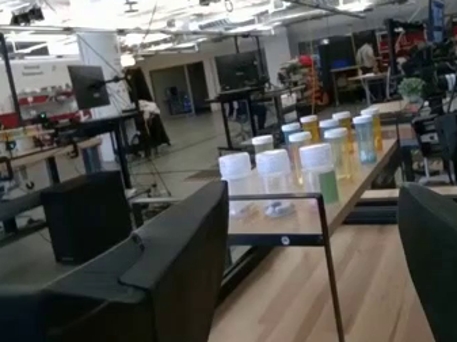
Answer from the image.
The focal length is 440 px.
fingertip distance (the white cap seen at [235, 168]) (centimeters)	33
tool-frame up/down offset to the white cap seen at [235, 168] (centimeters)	13 down
